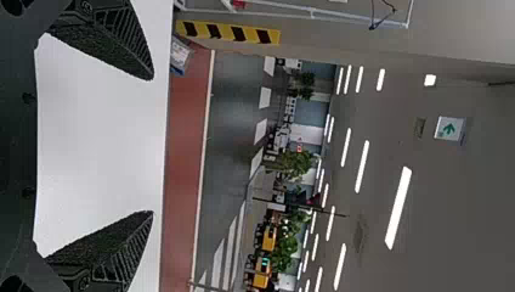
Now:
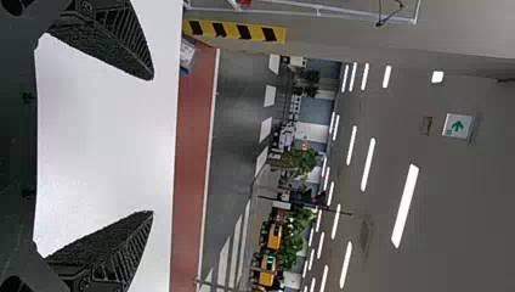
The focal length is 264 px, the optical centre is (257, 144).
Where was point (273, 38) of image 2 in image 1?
[268, 40]
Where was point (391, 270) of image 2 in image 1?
[385, 272]
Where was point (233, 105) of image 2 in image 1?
[228, 106]
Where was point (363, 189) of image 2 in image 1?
[357, 190]
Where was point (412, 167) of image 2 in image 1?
[405, 169]
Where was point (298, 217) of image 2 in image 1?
[292, 218]
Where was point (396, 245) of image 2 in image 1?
[390, 246]
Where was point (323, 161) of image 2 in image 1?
[318, 163]
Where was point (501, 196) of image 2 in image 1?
[491, 198]
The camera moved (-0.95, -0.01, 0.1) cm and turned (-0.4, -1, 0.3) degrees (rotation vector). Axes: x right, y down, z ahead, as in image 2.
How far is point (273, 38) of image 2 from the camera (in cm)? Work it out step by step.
Match in image 1: (268, 40)
Lens distortion: small
Corrected for the turn = (268, 40) rotated by (0.4, 1, -0.3) degrees = (272, 38)
Shift in x = 272 - 273 = -1 px, too small to triangulate
Estimated depth ~ 188.6 cm
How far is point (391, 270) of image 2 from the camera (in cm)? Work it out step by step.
Match in image 1: (385, 272)
Lens distortion: small
Corrected for the turn = (385, 272) rotated by (0.4, 1, -0.3) degrees = (391, 270)
Shift in x = 391 - 391 = 0 px, too small to triangulate
Estimated depth ~ 388.5 cm
